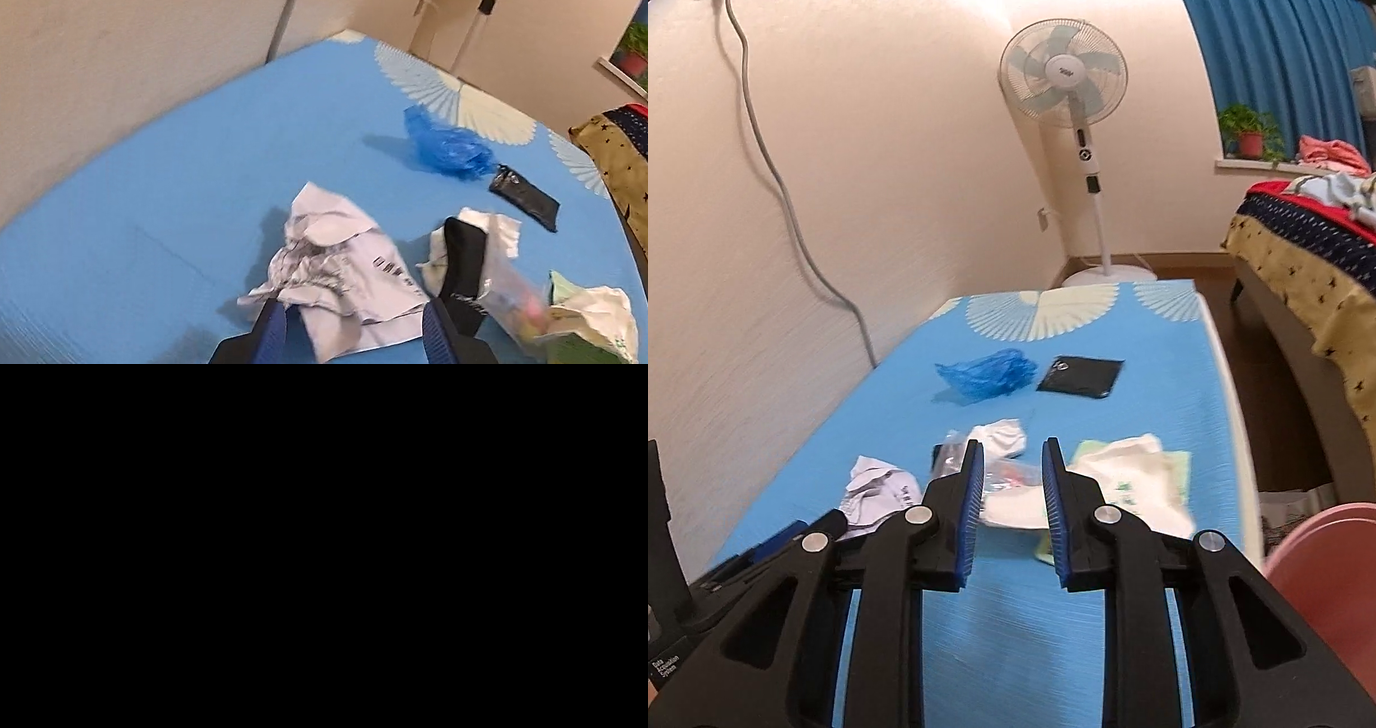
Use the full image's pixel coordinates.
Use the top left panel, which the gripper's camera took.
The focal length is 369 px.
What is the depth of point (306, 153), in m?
0.270
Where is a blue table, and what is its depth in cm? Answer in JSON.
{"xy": [115, 278], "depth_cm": 14.8}
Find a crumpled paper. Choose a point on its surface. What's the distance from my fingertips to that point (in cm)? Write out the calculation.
Where the fingertips would meet: at (354, 310), depth ~ 13.1 cm
Crumpled paper: at (337, 285), depth ~ 15.5 cm
Ahead = object depth - fingertip depth = 15.5 - 13.1 = 2.4 cm
Right of the fingertips ~ -0.7 cm
Down from the fingertips ~ -0.5 cm
Total distance = sqrt(ahead**2 + right**2 + down**2) = sqrt(2.4**2 + (-0.7)**2 + (-0.5)**2) = 2.5 cm
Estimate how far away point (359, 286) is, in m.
0.159
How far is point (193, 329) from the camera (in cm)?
15.0
